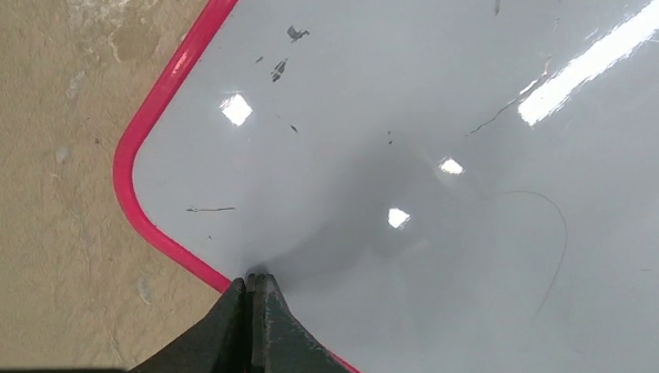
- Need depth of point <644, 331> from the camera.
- ~6.1 inches.
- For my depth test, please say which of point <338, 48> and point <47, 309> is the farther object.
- Point <47, 309>.
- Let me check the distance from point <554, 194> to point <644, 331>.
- ~2.3 inches.
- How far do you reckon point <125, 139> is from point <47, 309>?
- ~3.1 inches.
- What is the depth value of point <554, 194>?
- ~5.4 inches.
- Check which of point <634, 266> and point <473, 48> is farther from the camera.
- Point <634, 266>.
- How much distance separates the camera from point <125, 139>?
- ~5.3 inches.
